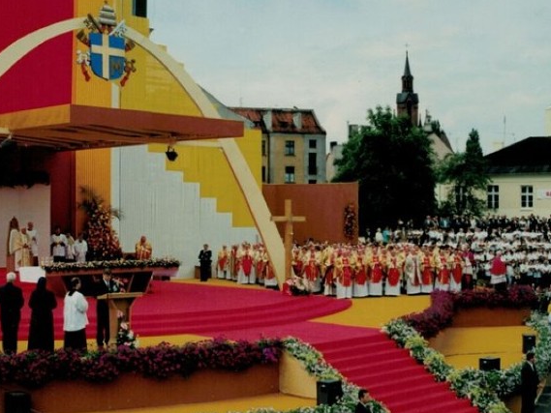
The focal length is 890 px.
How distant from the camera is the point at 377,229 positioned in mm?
49100

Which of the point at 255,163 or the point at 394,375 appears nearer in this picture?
the point at 394,375

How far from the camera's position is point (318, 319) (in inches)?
837

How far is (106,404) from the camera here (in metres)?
14.2

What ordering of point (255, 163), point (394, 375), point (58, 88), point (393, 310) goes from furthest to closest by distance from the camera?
point (255, 163)
point (58, 88)
point (393, 310)
point (394, 375)

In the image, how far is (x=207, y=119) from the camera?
834 inches

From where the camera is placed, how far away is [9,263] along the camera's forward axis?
24.4 meters

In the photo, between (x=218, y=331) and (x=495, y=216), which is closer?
(x=218, y=331)

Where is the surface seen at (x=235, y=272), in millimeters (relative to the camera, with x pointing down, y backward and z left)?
(2230, -29939, 1344)

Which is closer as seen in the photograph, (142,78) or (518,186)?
(142,78)

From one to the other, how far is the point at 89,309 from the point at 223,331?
10.3ft

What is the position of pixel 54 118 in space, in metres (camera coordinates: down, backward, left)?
(-1.87, -18.87, 4.70)

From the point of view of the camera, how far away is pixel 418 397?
1628 cm

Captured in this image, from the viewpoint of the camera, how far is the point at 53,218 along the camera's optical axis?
28264mm

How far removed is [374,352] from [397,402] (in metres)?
1.83

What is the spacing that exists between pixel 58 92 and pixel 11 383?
51.9 feet

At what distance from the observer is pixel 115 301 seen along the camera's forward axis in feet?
50.2

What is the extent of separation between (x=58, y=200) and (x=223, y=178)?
7188 millimetres

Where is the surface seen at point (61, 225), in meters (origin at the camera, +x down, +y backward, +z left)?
(0.62, -28.49, 6.90)

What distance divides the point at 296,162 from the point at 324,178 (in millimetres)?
3895

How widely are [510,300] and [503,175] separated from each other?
111 ft

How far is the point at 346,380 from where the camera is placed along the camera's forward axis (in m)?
15.5

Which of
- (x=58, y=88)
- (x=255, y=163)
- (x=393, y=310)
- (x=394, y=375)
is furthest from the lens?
(x=255, y=163)
